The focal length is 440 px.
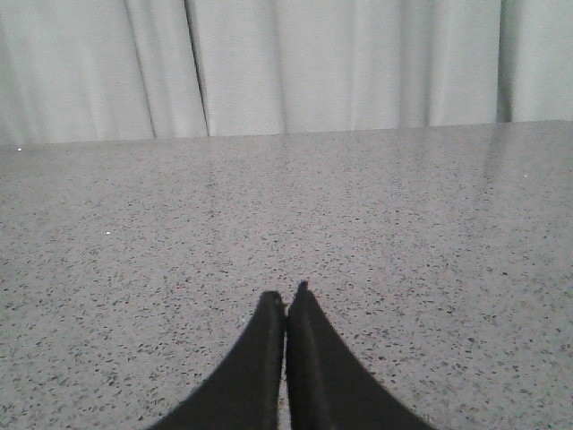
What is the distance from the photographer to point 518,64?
1.926 feet

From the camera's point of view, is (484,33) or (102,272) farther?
(484,33)

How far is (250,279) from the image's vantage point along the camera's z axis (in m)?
0.282

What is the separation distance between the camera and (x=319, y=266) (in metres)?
0.294

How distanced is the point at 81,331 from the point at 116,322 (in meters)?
0.018

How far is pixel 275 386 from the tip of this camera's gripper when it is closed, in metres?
0.043

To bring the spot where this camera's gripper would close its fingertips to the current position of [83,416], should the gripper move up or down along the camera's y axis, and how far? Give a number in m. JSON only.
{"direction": "down", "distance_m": 0.062}

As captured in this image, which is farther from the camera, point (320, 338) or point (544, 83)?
point (544, 83)

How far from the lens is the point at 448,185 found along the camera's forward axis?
0.413 m

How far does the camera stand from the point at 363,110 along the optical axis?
585 millimetres

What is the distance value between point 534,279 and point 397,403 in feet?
0.806

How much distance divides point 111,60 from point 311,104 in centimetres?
25.7

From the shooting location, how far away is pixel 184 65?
54.6 cm

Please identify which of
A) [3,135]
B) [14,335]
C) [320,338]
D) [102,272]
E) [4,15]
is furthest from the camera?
[3,135]

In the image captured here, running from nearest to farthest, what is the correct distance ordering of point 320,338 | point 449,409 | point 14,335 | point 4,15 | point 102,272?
point 320,338, point 449,409, point 14,335, point 102,272, point 4,15

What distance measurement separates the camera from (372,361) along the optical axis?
21.6 cm

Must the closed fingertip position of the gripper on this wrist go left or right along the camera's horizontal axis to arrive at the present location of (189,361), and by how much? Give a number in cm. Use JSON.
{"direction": "left", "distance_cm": 4.8}

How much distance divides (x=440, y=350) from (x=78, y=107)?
0.525 m

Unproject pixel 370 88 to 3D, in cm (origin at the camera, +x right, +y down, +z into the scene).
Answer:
(10.7, -14.1, 57.1)

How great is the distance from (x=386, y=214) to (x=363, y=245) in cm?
5.5

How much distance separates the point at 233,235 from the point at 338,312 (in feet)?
0.389

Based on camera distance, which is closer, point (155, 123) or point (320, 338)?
point (320, 338)

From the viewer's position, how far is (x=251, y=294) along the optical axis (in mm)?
268

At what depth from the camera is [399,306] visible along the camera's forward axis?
0.829ft

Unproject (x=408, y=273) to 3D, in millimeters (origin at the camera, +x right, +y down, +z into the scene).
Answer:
(77, 49, 282)

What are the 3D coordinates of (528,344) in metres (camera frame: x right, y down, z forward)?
(0.121, 0.073, 0.223)

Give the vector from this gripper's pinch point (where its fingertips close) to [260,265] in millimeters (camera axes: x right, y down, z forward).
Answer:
(-18, 13, 181)
